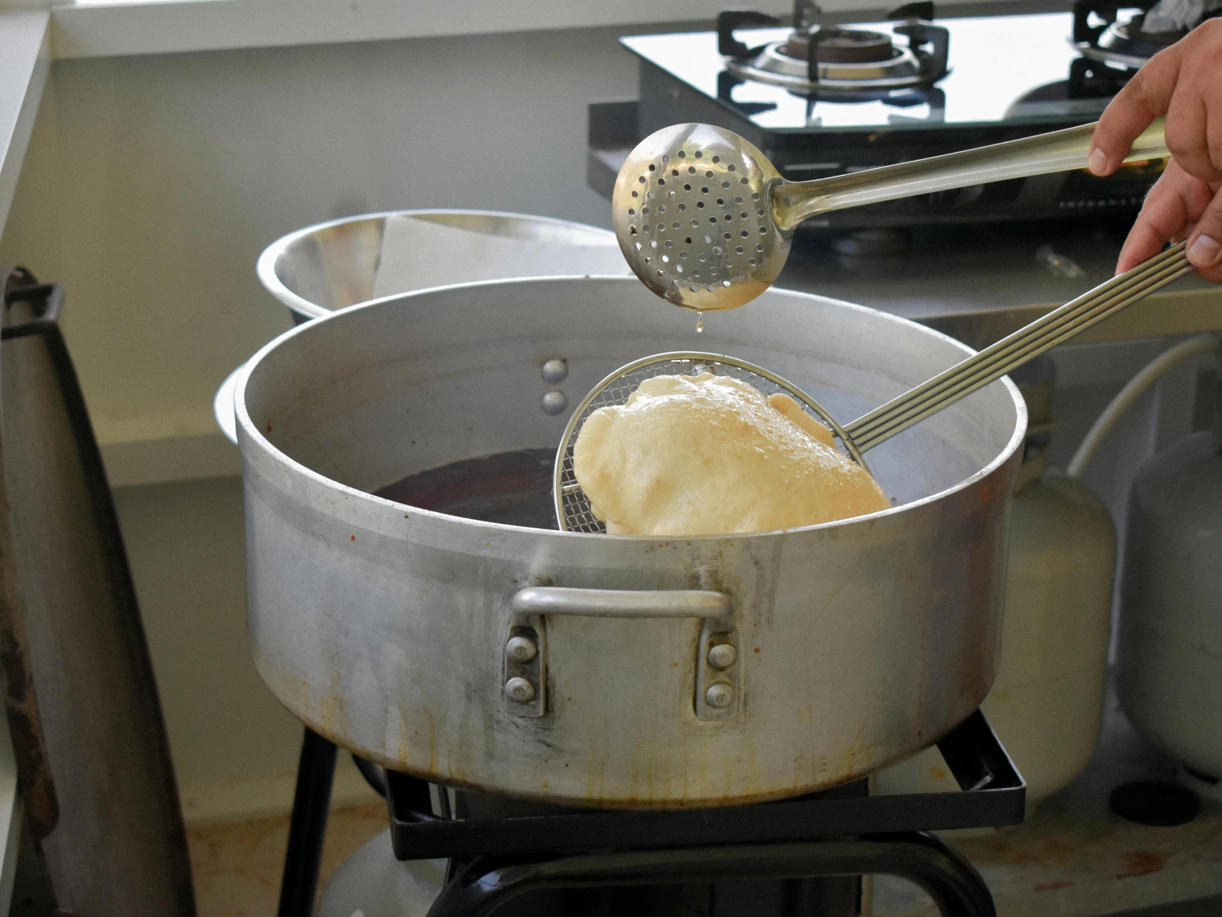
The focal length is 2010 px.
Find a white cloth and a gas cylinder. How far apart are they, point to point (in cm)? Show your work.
White cloth: at (483, 255), depth ≈ 166.9 cm
Gas cylinder: at (1043, 621), depth ≈ 182.0 cm
Offset in the image plane ≈ 58.8 cm
Depth offset = 182.0 - 166.9 = 15.1 cm
Distance = sqrt(offset in the image plane^2 + depth offset^2) = sqrt(58.8^2 + 15.1^2) = 60.7 cm
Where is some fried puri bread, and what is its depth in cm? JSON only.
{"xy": [715, 462], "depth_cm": 112.4}
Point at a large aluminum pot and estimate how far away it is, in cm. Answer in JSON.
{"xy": [660, 602], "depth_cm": 98.4}
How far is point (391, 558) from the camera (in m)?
1.026
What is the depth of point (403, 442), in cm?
139.2
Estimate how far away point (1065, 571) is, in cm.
180.9
